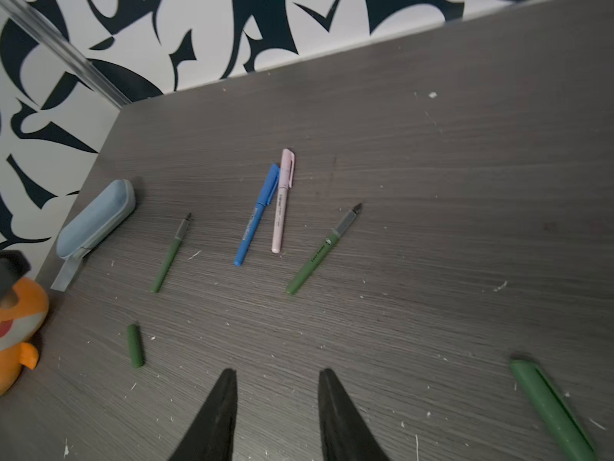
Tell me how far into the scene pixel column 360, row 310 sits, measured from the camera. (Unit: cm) Somewhere near 25.7 cm.
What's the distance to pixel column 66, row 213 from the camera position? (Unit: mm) Pixel column 66, row 213 sits about 589 mm away.
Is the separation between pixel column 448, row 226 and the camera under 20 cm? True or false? false
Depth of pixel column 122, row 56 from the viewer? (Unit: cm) About 54.9 cm.
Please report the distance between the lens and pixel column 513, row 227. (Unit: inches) Pixel column 513, row 227 sits about 9.5 in away.
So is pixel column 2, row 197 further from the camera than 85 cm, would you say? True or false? false
